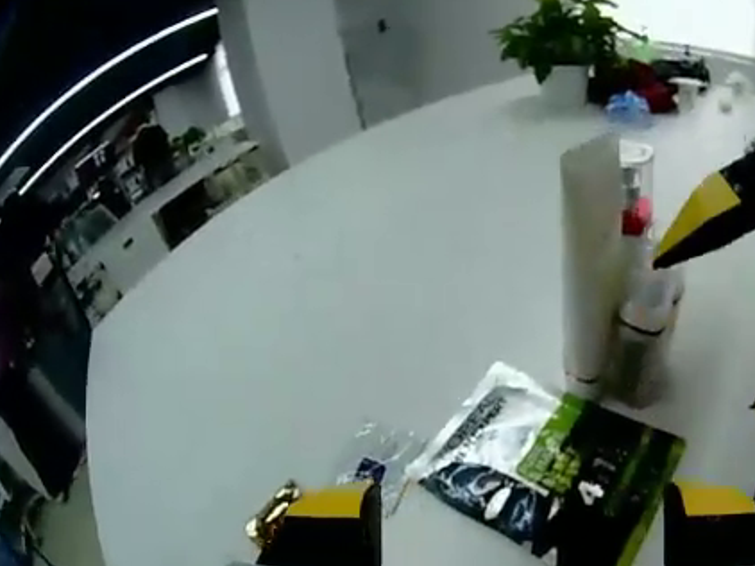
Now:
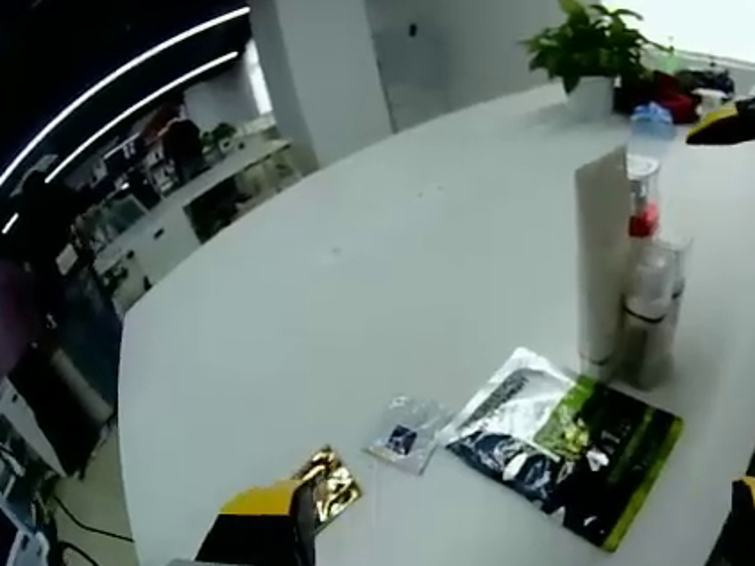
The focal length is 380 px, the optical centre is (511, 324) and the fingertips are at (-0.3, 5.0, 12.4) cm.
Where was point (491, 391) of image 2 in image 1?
[466, 415]
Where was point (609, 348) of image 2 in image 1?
[599, 364]
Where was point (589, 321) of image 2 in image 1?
[577, 334]
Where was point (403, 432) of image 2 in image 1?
[370, 465]
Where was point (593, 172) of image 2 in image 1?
[580, 162]
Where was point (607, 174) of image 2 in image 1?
[597, 163]
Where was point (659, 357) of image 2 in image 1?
[656, 371]
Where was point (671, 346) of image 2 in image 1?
[669, 358]
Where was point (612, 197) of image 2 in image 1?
[602, 192]
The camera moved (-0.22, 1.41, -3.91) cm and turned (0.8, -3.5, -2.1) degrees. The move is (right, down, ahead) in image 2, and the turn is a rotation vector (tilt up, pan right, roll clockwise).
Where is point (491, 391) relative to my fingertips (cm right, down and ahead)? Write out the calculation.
Match in image 1: (466, 415)
Lens distortion: small
With the camera's turn undone = (466, 415) rotated by (-0.8, 3.5, 2.1) degrees = (486, 419)
Shift in y = 419 − 391 = 28 px
Pixels from centre = 419 − 324 = 95 px
Depth = (focal length × move down − pixels from centre × move ahead) / shift = (380 × 1.41 − 95 × (-3.91)) / 28 = (535.8 − (-371.45)) / 28 = 907.25 / 28 = 32.4 cm
Right of the camera = (x − centre x) × depth / focal length = (491 − 511) × 32.4 / 380 = -1.7 cm
Down from the camera = (y − centre y) × depth / focal length = (391 − 324) × 32.4 / 380 = 5.7 cm
Offset = (right, down, depth) − fingertips = (-1.7, 5.7, 32.4) − (-0.3, 5.0, 12.4) = (-1.4, 0.7, 20.0) cm
If I closed now, would that point be between the fingertips? no
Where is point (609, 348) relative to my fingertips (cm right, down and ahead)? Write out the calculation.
Match in image 1: (599, 364)
Lens distortion: small
With the camera's turn undone = (599, 364) rotated by (-0.8, 3.5, 2.1) degrees = (622, 374)
Shift in y = 374 − 348 = 26 px
Pixels from centre = 374 − 324 = 50 px
Depth = (focal length × move down − pixels from centre × move ahead) / shift = (380 × 1.41 − 50 × (-3.91)) / 26 = (535.8 − (-195.5)) / 26 = 731.3 / 26 = 28.1 cm
Right of the camera = (x − centre x) × depth / focal length = (609 − 511) × 28.1 / 380 = 7.2 cm
Down from the camera = (y − centre y) × depth / focal length = (348 − 324) × 28.1 / 380 = 1.8 cm
Offset = (right, down, depth) − fingertips = (7.2, 1.8, 28.1) − (-0.3, 5.0, 12.4) = (7.5, -3.2, 15.7) cm
If I closed now, would that point be between the fingertips? no
